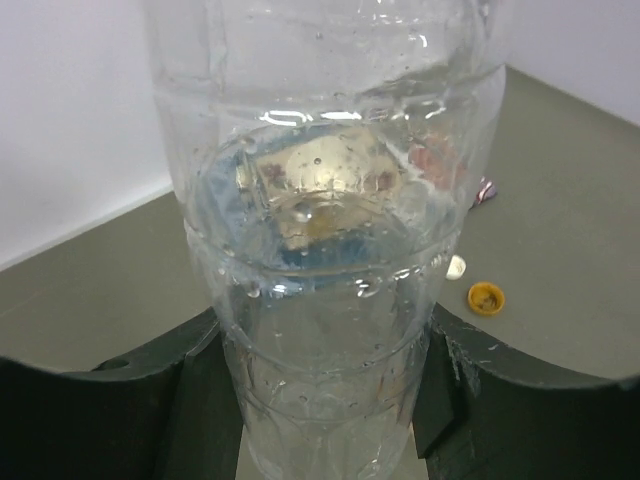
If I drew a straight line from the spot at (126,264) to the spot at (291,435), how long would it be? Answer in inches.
Roughly 20.1 in.

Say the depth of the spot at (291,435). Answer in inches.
Roughly 4.6 in.

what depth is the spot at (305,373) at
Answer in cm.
Roughly 10.5 cm.

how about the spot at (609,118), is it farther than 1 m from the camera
No.

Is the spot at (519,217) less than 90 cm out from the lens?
Yes.

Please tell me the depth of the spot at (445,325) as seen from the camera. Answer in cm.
Roughly 10.1 cm.

